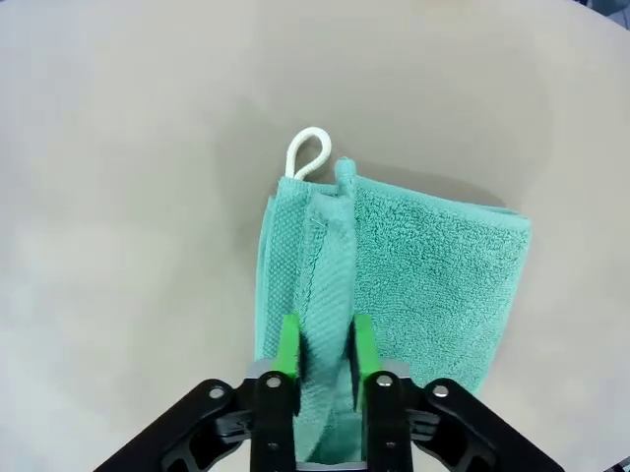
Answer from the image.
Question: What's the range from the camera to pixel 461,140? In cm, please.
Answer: The depth is 19.6 cm.

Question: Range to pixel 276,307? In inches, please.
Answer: The depth is 6.7 in.

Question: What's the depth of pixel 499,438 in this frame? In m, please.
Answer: Close to 0.074 m.

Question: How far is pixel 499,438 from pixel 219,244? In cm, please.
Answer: It comes to 17.6 cm.

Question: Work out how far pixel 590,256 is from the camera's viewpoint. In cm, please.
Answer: 22.6 cm or so.

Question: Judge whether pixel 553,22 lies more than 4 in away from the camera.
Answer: Yes

